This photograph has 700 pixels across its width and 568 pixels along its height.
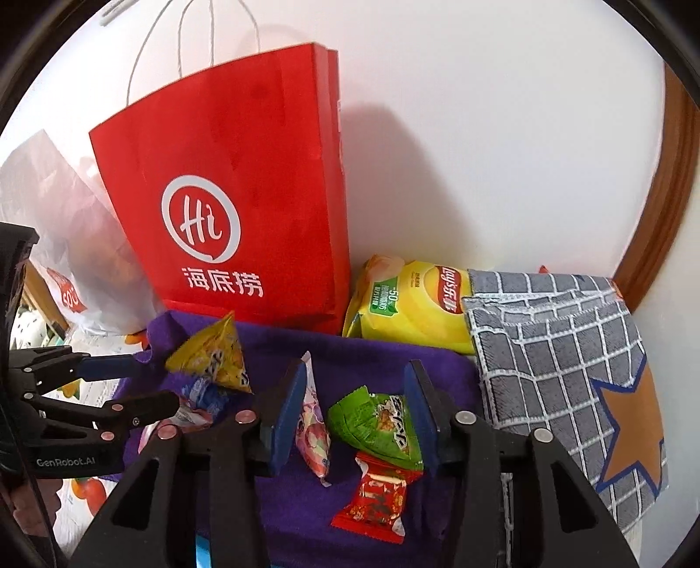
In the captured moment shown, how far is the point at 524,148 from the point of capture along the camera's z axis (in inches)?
8.77

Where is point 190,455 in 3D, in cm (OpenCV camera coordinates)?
(-4.9, 4.8, 5.9)

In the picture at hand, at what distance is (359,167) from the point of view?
0.876ft

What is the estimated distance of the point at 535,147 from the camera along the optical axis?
0.716 feet

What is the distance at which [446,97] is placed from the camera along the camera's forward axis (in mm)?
203

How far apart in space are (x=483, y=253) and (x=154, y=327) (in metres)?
0.421

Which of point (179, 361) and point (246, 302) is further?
point (246, 302)

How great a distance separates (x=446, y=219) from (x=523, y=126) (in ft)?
0.494

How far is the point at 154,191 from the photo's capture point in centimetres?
16.5

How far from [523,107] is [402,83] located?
0.133 meters

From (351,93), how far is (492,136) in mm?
153

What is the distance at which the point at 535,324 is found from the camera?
0.240m

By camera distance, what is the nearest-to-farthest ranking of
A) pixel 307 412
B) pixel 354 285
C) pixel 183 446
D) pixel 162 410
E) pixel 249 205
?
pixel 183 446
pixel 162 410
pixel 249 205
pixel 307 412
pixel 354 285

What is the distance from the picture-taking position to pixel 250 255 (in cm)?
20.4

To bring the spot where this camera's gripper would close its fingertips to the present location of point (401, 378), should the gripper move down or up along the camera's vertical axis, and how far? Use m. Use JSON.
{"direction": "down", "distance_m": 0.039}

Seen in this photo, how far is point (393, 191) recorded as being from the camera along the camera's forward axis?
0.926 feet

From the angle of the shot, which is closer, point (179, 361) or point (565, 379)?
point (179, 361)

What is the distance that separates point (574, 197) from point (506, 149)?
124mm

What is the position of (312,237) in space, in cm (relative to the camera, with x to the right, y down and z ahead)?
(-3.0, -4.2, 18.5)

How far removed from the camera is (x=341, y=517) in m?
0.152

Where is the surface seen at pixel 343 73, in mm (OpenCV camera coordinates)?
(-12, -220, 196)

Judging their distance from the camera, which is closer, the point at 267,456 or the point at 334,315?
the point at 267,456

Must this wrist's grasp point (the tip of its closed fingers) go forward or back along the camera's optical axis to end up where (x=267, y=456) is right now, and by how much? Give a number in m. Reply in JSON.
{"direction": "back", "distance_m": 0.065}

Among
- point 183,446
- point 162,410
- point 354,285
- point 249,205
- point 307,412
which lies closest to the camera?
point 183,446

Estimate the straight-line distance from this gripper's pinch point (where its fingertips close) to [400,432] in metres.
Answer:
0.098

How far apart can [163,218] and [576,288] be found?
0.449m

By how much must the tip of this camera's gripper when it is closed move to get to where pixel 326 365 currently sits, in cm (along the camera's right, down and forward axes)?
(-3.0, 3.0, 13.1)
